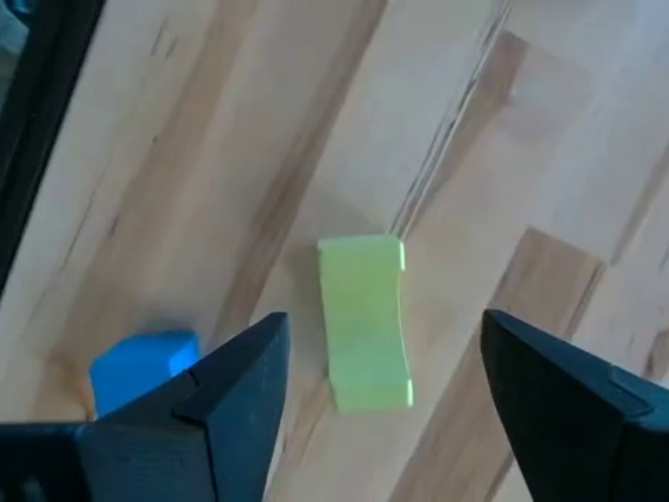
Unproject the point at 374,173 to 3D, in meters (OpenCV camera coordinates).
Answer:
(0.016, -0.031, 0.180)

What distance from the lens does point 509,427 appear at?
0.090m

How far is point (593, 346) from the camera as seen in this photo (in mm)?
193

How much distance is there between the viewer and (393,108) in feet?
0.577

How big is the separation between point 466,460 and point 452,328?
64mm

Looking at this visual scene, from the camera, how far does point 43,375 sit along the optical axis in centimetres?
19.2

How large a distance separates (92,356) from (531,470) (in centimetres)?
17.5

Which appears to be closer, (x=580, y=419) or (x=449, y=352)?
(x=580, y=419)

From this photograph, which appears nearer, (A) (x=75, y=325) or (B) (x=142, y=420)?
(B) (x=142, y=420)

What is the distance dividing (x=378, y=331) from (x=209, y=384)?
0.101 metres

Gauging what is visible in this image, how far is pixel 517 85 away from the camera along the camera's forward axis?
17.5 cm

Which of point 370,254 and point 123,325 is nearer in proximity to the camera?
point 370,254

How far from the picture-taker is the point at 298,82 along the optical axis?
0.174m

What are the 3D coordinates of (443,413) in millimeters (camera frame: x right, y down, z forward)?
(49, 72, 197)

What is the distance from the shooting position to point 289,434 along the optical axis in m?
0.198

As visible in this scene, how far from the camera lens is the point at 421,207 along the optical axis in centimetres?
18.2

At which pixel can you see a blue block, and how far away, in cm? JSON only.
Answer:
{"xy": [144, 375], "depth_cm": 15.8}

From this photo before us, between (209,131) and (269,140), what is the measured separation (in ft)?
0.077

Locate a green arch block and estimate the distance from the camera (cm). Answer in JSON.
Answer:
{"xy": [364, 324], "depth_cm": 16.4}
